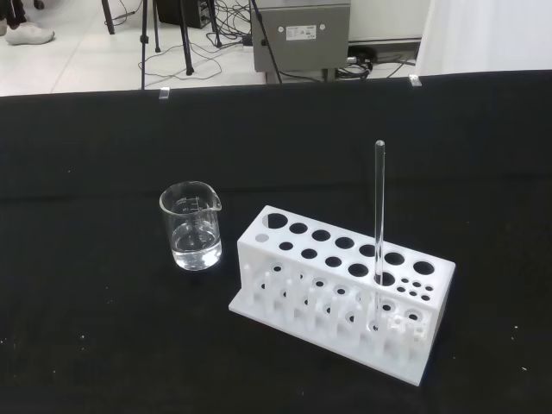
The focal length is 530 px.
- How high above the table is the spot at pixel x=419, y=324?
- ~5.3 cm
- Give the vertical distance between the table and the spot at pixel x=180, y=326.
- ~0.0 cm
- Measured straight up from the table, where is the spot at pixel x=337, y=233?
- ~9.0 cm
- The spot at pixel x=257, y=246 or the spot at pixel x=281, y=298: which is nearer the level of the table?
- the spot at pixel x=281, y=298
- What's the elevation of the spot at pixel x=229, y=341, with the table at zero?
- ~0.0 cm
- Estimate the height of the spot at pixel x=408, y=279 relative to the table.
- ~9.0 cm
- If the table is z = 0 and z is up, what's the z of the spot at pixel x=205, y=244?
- ~4.0 cm
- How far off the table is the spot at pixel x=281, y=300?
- ~2.4 cm
